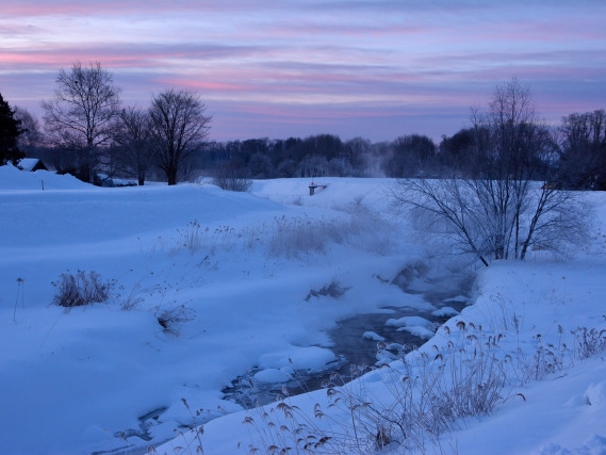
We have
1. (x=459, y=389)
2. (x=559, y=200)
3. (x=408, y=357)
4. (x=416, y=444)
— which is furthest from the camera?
(x=559, y=200)

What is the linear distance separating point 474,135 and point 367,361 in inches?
451

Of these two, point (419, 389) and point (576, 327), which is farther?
point (576, 327)

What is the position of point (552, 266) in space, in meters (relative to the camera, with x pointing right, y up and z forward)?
(8.28, -1.31, 16.55)

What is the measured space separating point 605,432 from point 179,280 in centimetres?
1167

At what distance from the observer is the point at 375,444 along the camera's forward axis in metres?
4.19

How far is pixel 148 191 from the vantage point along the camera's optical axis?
22079mm

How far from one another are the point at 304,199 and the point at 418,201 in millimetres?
22287

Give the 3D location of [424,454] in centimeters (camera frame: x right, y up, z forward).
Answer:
(88, -165, 361)

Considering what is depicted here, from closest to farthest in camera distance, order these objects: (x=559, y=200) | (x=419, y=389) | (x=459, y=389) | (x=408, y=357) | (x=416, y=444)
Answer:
(x=416, y=444) → (x=459, y=389) → (x=419, y=389) → (x=408, y=357) → (x=559, y=200)

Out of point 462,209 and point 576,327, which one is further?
point 462,209

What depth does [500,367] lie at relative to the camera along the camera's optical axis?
598 cm

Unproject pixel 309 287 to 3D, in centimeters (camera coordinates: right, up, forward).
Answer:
(19, -178, 1470)

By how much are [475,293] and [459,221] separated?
10.8 ft

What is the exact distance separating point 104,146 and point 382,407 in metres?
47.0

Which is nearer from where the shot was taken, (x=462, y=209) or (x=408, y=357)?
(x=408, y=357)

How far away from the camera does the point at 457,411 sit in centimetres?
452

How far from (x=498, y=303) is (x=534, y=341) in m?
3.07

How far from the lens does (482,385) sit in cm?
548

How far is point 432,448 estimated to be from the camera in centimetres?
373

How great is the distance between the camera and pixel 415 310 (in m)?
14.5

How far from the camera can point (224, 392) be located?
8809 millimetres

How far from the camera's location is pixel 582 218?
57.1 feet
